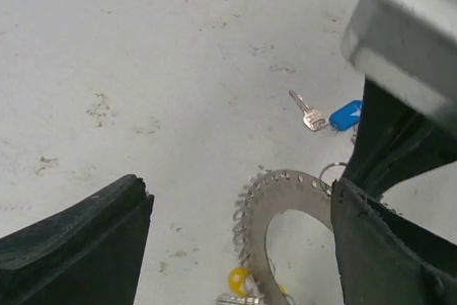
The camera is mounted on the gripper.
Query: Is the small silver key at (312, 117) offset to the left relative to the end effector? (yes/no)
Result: No.
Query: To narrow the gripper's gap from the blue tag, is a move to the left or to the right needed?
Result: Right.
